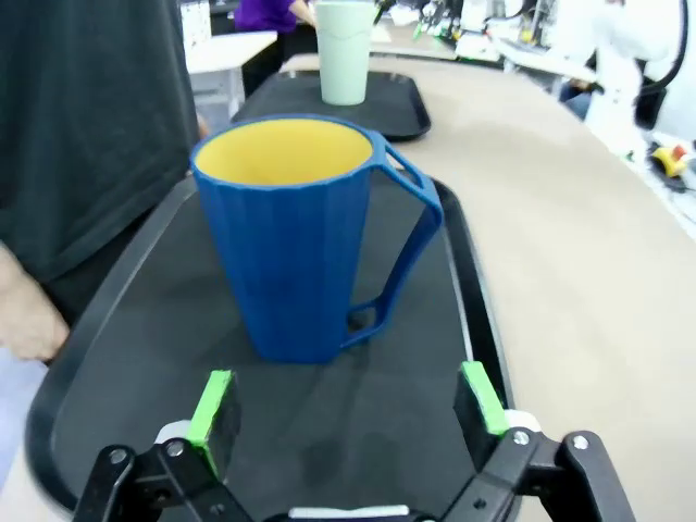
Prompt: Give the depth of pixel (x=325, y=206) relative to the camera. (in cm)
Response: 13.9 cm.

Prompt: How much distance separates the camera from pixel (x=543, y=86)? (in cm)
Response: 183.5 cm.

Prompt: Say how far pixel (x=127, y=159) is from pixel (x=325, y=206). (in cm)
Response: 31.7 cm.

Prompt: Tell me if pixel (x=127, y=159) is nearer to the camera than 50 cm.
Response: Yes.

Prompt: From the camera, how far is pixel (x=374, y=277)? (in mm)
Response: 266 mm.

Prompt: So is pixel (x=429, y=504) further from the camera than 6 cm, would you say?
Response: Yes.

